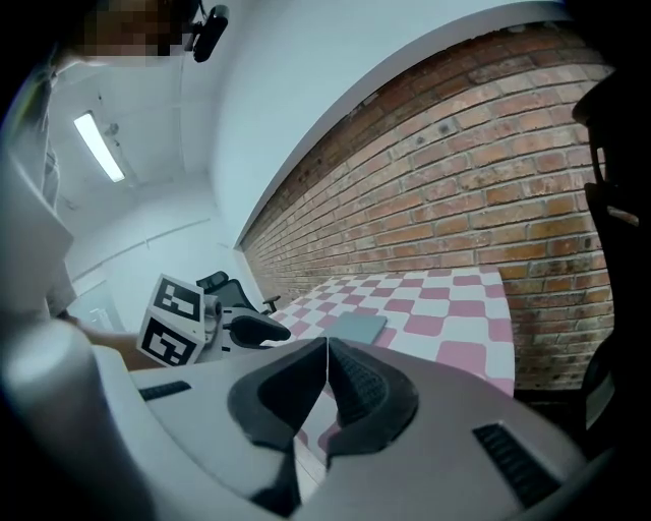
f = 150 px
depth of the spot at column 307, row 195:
85.4 centimeters
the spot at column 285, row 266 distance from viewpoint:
143.5 centimeters
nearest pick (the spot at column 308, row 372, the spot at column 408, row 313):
the spot at column 308, row 372
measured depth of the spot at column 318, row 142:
64.7 centimeters
